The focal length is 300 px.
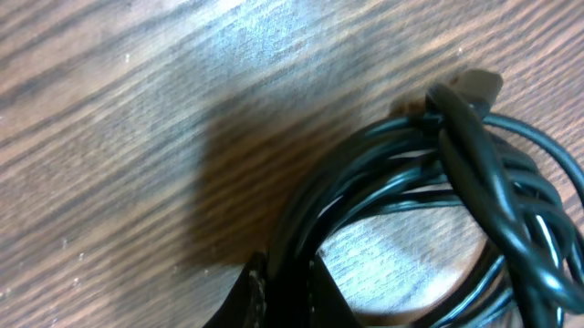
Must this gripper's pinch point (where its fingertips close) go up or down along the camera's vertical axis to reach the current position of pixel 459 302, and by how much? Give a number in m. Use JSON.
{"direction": "down", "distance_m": 0.019}

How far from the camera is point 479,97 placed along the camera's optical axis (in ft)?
0.29

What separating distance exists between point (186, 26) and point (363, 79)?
5.6 centimetres

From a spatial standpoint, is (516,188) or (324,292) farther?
(516,188)

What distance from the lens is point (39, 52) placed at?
0.274ft

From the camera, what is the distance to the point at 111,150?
9.1 centimetres

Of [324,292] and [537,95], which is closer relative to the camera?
[324,292]

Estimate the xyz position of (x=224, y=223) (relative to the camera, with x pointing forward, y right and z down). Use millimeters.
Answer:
(99, -23, 20)

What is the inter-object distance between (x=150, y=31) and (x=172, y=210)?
0.179 ft

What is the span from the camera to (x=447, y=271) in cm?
11.1

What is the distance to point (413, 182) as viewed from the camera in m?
0.10

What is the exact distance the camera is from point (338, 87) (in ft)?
0.31

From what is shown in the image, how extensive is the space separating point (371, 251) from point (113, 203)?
0.290 ft

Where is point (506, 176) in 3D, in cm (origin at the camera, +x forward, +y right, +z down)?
(6.5, 4.7, 0.3)

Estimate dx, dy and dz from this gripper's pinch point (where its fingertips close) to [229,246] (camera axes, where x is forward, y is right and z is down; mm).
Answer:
(5, -21, -6)

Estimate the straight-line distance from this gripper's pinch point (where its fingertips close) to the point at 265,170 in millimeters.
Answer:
33

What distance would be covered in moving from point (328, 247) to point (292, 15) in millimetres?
76

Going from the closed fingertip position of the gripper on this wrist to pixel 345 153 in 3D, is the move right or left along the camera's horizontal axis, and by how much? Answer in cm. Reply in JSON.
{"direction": "right", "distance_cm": 1.8}

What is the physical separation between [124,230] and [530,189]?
5.05 inches

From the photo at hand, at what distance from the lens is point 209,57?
88 mm

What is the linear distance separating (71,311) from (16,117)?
0.07 meters

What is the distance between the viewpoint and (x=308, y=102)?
93 mm

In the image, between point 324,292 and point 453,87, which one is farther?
point 453,87

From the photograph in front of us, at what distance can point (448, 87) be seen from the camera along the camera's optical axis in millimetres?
81

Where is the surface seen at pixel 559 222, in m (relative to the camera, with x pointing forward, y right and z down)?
(0.092, 0.083, 0.018)
